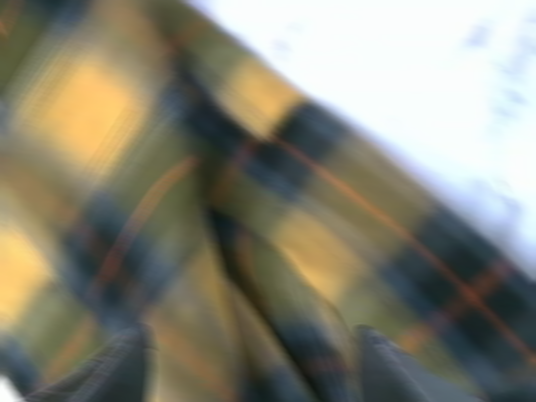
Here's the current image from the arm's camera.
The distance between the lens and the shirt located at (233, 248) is 12.1 inches.
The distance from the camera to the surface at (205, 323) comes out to 10.6 inches.
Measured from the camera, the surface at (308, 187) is 11.6 inches away.
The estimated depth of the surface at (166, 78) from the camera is 12.2 inches.
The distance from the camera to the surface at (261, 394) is 11.2 inches.
